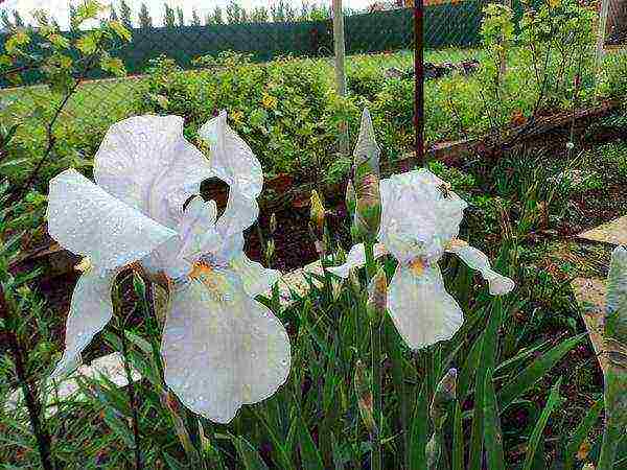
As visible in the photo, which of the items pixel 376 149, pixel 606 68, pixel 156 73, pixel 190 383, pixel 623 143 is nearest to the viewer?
pixel 190 383

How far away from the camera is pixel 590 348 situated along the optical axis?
2.07 m

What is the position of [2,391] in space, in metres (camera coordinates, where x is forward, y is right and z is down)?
(1.21, -0.63, 0.32)

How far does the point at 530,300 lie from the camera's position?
2.18 metres

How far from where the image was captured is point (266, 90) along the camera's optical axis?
145 inches

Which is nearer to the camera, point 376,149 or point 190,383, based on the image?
point 190,383

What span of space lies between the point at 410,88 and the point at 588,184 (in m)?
1.42

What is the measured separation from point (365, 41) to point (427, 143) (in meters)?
5.59

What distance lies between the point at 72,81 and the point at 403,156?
2249mm

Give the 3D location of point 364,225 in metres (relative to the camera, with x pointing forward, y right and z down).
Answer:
(0.83, 0.07, -0.01)

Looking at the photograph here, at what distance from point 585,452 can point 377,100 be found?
10.5 feet

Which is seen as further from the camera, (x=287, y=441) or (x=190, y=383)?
(x=287, y=441)

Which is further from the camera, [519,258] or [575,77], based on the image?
[575,77]

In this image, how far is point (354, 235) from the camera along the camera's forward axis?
3.41 ft

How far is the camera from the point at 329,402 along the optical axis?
4.04ft

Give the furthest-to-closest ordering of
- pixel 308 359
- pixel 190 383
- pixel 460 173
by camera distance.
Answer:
1. pixel 460 173
2. pixel 308 359
3. pixel 190 383

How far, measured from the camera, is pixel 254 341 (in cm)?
69

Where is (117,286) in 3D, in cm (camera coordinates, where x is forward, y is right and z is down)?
(71, -23, 6)

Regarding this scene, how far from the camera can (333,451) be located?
1.01 meters

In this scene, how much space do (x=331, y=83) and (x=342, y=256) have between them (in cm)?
387

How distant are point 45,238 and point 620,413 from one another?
2628 millimetres

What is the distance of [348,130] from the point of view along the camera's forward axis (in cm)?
355

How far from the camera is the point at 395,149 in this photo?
4090 millimetres
